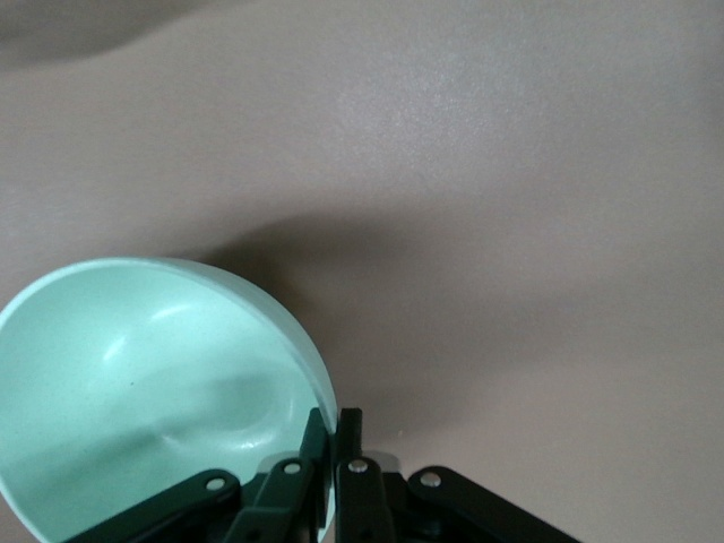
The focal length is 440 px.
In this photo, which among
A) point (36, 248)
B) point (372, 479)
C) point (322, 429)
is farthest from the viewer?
point (36, 248)

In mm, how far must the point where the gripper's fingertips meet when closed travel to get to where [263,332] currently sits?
52

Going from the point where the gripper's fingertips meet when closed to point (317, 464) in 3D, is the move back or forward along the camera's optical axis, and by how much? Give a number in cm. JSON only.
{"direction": "back", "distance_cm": 4.0}

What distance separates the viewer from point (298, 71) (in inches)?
6.98

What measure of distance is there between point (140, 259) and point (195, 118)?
74mm

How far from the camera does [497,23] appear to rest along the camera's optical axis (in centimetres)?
17.2

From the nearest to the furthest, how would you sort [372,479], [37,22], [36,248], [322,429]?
[372,479] < [322,429] < [37,22] < [36,248]

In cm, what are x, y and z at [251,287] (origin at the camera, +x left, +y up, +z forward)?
(4.2, -0.5, 16.1)

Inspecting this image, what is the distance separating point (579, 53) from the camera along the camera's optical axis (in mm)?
174

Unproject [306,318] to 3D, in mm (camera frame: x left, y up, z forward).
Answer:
(27, -21, 203)

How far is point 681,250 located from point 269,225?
0.183 m

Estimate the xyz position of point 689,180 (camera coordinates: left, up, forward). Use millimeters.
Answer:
(-139, 40, 185)

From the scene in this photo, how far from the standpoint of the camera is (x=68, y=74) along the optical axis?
0.584ft

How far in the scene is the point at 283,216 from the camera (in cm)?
19.1

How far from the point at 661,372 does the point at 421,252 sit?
12.9 cm

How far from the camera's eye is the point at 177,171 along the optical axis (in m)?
0.187

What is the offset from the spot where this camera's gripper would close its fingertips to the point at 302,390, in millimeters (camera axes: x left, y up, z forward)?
(16, 9, 23)

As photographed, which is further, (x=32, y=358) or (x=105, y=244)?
(x=105, y=244)

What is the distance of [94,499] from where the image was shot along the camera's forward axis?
173 mm

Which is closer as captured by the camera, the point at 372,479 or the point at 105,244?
the point at 372,479

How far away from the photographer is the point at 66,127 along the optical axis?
0.183m

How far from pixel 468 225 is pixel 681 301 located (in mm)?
105

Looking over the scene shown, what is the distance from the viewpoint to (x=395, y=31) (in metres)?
0.173

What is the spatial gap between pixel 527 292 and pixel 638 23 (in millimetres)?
116

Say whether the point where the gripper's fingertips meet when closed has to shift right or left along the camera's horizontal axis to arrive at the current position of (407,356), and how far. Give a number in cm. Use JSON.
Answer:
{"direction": "right", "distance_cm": 3.1}

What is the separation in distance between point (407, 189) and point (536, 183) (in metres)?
0.055

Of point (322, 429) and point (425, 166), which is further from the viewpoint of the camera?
point (425, 166)
